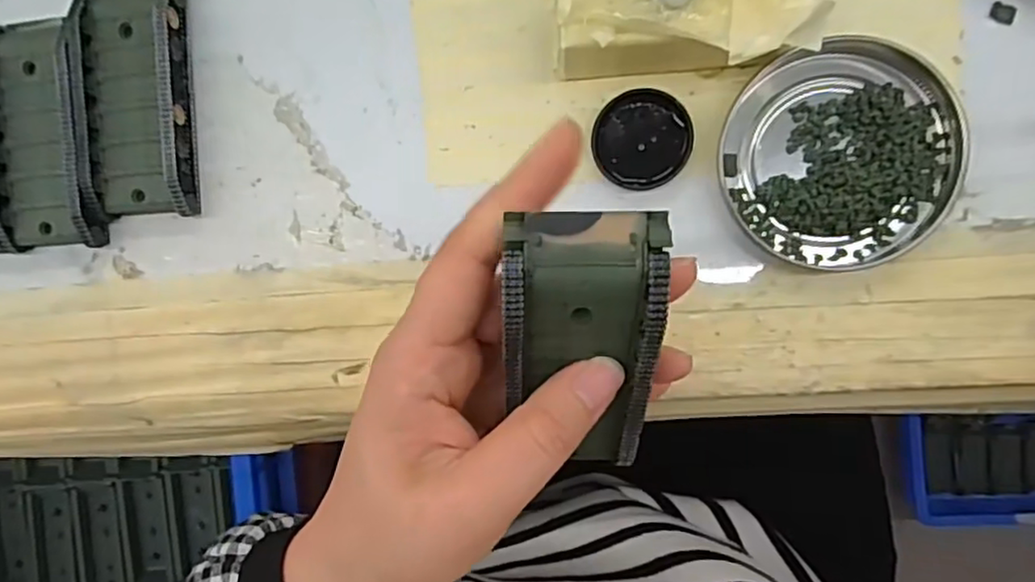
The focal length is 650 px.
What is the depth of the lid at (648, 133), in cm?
24.2
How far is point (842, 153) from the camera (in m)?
0.226
